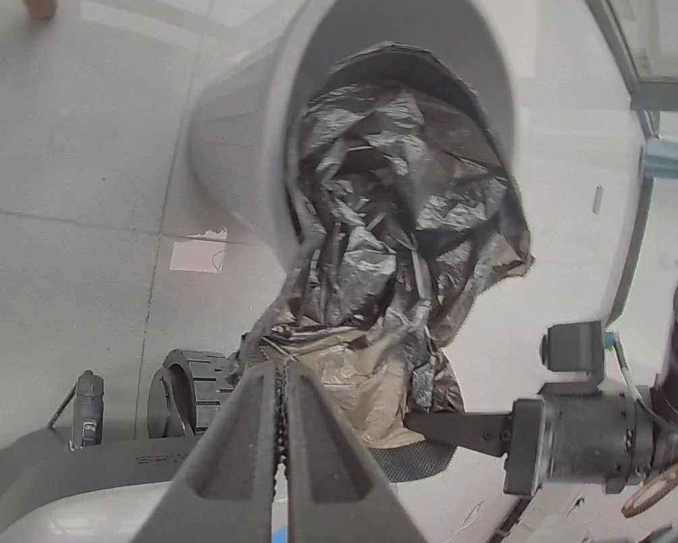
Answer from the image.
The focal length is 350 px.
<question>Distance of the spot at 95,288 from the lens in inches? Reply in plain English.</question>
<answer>I'd estimate 13 inches.</answer>
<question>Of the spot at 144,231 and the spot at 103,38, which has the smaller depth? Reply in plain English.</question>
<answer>That would be the spot at 103,38.</answer>
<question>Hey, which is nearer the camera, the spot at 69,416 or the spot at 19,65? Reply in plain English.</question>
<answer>the spot at 19,65</answer>
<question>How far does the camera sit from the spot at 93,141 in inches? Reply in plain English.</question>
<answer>Maybe 10 inches.</answer>
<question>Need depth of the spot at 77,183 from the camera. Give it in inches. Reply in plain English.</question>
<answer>The camera is 11 inches from the spot at 77,183.</answer>
